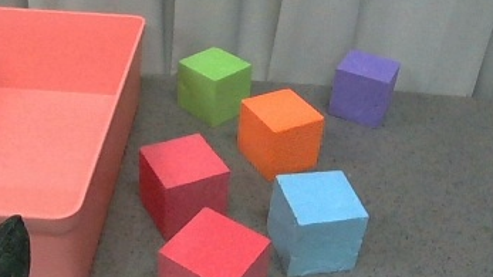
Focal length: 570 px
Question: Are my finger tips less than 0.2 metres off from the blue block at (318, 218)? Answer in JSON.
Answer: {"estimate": false}

